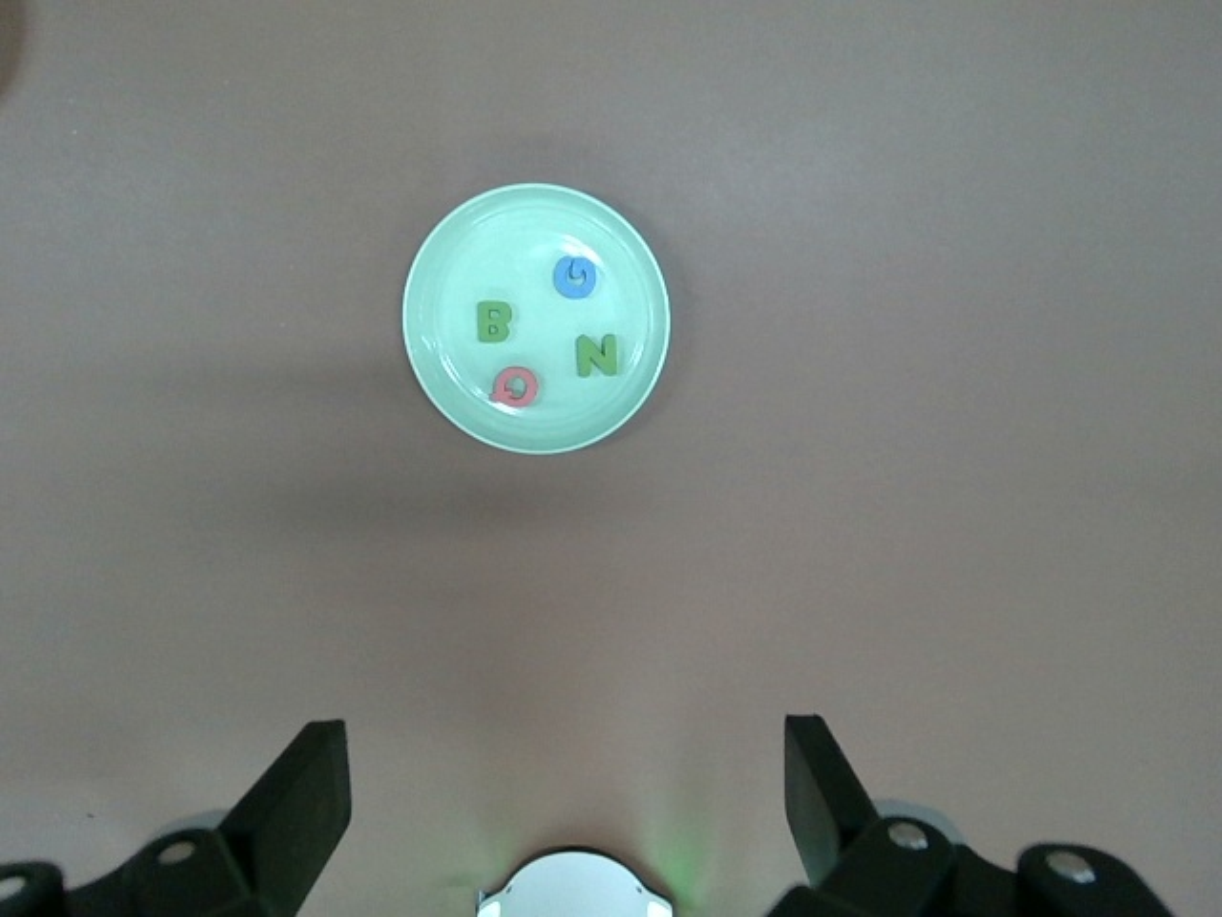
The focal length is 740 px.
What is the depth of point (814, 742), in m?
0.132
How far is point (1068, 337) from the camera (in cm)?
57.6
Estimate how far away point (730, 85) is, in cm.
52.8
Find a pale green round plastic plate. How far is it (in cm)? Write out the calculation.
Position in the image: (537, 281)
Edges: (536, 184), (536, 453)
Apparent span = 453 - 184 = 269 px
True span ≈ 19.9 cm
Distance = focal length · true span / apparent span = 740 · 19.9 / 269 = 54.7 cm
